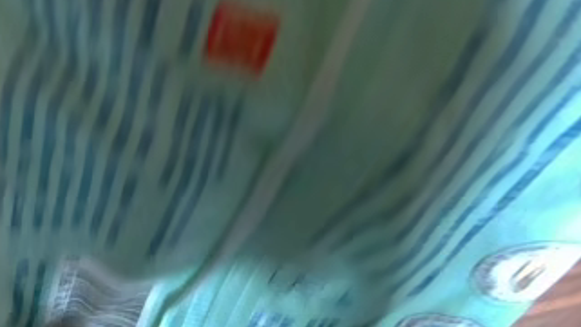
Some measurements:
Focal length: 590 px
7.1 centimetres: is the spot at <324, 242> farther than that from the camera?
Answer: yes
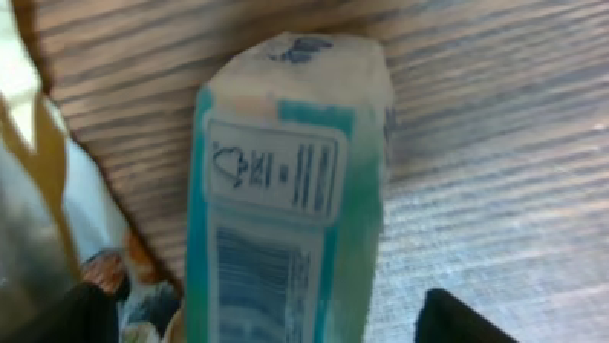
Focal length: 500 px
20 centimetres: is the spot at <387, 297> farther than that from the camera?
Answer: no
